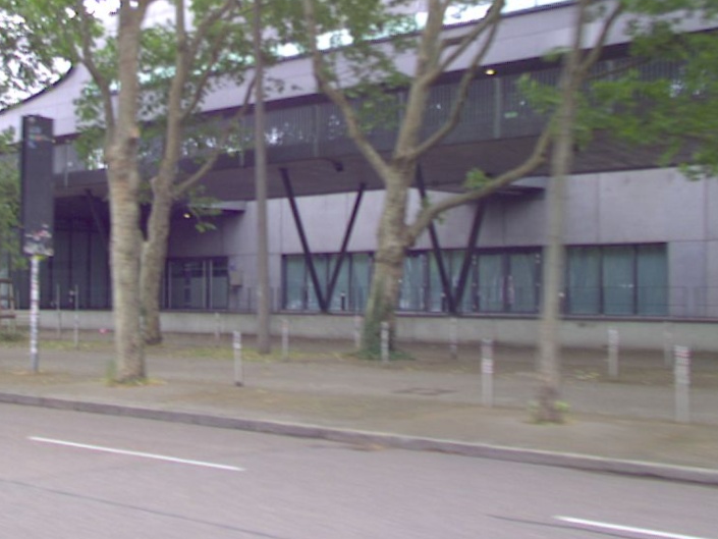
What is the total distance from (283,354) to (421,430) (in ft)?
41.6

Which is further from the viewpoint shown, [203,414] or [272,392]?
[272,392]

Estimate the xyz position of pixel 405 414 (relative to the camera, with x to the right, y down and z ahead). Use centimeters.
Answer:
(57, 183, 1340)

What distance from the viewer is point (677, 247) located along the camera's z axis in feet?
123

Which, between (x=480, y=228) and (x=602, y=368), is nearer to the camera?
(x=602, y=368)

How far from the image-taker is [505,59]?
3860 centimetres

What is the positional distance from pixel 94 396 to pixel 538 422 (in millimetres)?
6801

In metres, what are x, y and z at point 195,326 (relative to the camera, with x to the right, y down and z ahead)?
(-5.62, 1.88, 33.99)

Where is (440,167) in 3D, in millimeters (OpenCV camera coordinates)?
(2540, -3214, 33791)

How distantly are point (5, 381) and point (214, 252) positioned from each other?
32327mm

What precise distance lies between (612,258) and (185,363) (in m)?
21.9

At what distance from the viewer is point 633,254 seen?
38.7 metres

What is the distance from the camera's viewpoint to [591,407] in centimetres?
1424

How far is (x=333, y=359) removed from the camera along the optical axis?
22.3 metres

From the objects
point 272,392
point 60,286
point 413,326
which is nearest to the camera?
point 272,392

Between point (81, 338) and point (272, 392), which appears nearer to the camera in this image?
point (272, 392)

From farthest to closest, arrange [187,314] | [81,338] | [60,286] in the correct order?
[60,286] → [187,314] → [81,338]

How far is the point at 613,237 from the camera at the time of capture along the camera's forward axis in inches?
1523

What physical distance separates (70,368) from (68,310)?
78.4ft

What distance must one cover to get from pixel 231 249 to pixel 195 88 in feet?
71.6

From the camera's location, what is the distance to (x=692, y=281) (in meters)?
37.1

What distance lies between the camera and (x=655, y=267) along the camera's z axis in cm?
3823

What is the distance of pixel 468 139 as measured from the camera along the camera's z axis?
92.7ft
